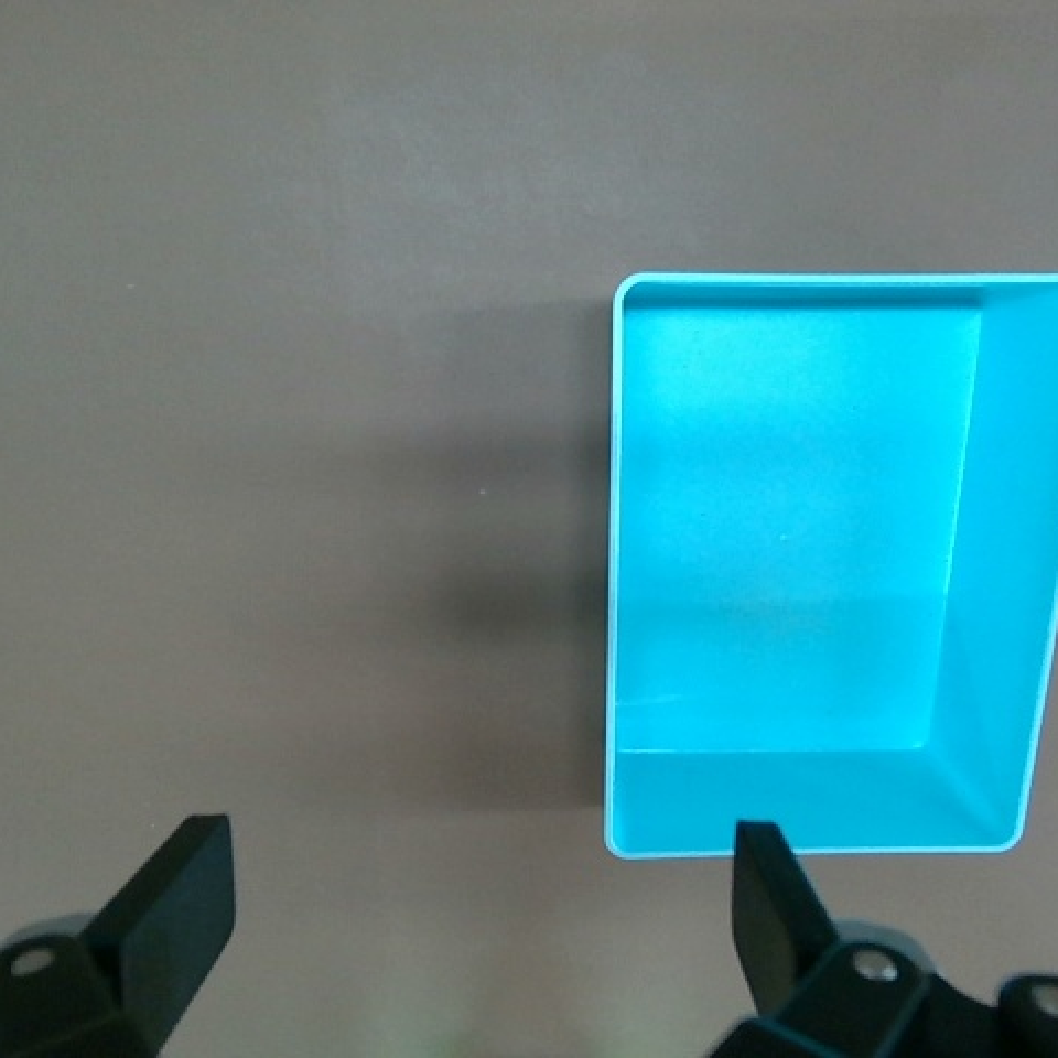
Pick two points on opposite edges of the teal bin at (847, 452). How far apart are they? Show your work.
Real span ≈ 32.6 cm
Edges: (854, 852), (861, 277)
Span in the image = √((861 − 854)² + (852 − 277)²) = 575 px
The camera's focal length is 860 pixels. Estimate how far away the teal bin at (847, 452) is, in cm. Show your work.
Depth = focal length × real span ÷ span in the image = 860 × 32.6 ÷ 575 = 48.8 cm
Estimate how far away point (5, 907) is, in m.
0.603
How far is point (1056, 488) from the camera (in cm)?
44.2
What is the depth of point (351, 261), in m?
0.493
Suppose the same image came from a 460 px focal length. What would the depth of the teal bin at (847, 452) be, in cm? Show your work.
Depth = focal length × real span ÷ span in the image = 460 × 32.6 ÷ 575 = 26.1 cm
